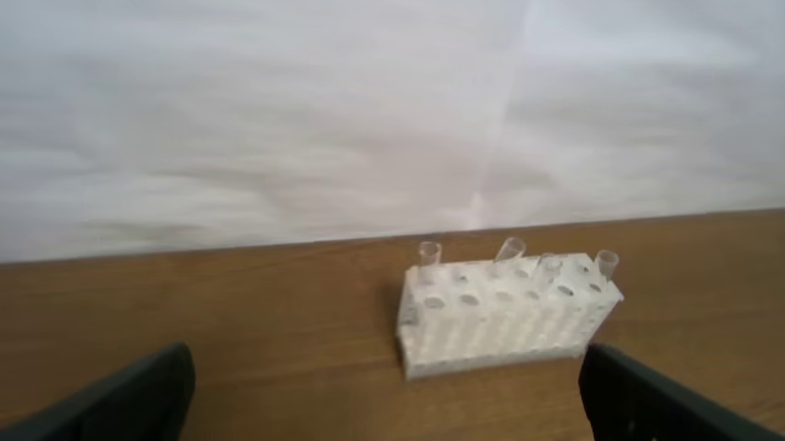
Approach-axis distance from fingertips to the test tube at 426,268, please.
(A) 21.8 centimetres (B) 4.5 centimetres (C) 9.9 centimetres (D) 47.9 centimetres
(A) 21.8 centimetres
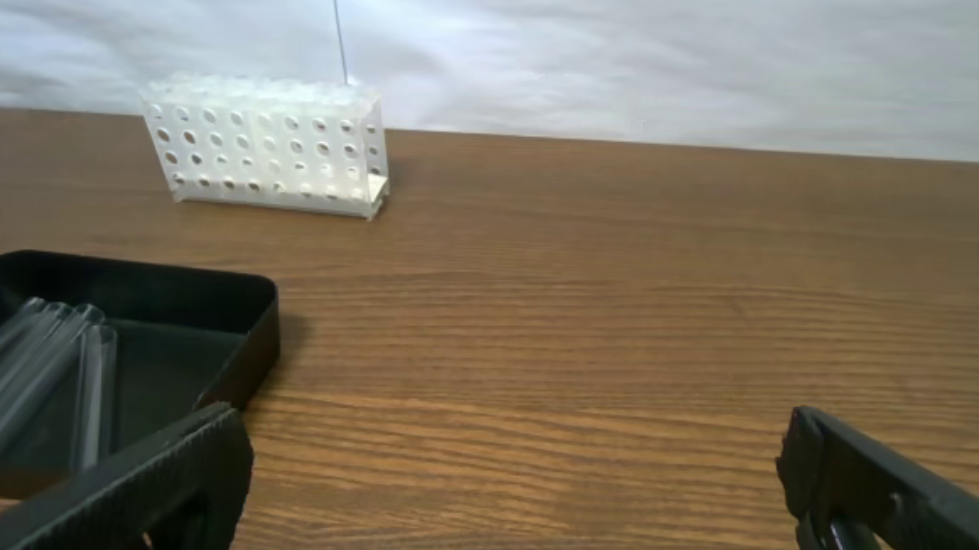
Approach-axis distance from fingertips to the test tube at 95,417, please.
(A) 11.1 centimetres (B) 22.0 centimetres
(A) 11.1 centimetres
